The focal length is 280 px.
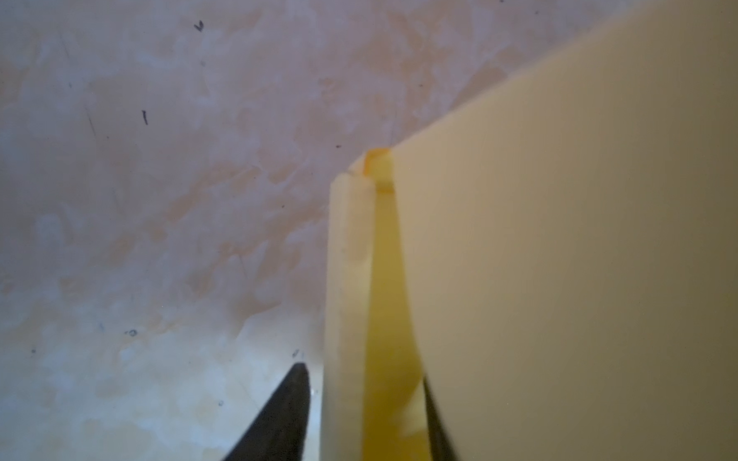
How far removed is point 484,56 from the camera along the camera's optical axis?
0.132 m

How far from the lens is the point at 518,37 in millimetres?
132

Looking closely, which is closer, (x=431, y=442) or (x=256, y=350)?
(x=431, y=442)

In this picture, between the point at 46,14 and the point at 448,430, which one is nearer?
the point at 448,430

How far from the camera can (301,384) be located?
0.098m

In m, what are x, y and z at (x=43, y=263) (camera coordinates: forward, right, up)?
(0.131, -0.152, -0.014)

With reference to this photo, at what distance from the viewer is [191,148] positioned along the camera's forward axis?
13.1cm

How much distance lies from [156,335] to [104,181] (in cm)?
7.2

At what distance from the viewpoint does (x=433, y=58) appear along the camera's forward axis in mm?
132

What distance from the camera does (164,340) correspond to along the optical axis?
133 millimetres

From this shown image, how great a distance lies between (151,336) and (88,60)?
4.94 inches

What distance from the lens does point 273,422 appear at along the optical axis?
7.1 cm

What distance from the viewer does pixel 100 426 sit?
13.4 centimetres

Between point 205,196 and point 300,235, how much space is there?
4.8cm

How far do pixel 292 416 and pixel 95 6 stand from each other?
19.0 centimetres

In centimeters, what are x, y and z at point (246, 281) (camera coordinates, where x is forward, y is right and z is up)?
(13.3, -5.8, -2.2)

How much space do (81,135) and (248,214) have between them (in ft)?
0.282

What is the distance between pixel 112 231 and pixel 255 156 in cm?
7.5

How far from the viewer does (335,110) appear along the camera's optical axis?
0.132 meters

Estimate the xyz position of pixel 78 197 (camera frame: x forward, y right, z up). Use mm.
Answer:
(131, -137, 15)
